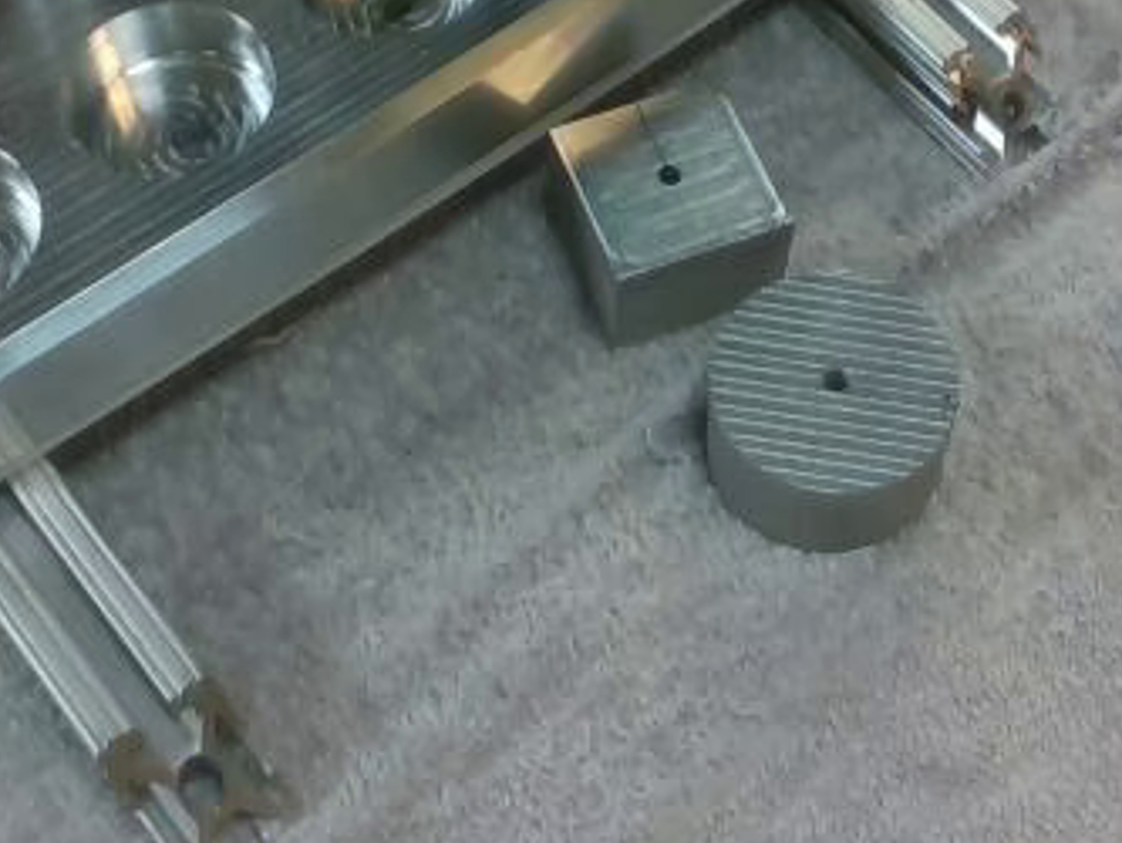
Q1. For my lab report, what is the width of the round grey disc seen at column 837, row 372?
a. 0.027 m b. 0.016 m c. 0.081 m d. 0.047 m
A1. d.

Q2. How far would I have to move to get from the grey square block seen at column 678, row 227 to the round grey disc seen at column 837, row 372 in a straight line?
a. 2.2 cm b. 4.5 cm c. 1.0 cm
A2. b.

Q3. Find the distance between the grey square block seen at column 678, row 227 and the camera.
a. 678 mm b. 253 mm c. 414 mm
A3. c.

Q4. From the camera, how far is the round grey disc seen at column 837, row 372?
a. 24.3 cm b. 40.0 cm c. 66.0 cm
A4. b.

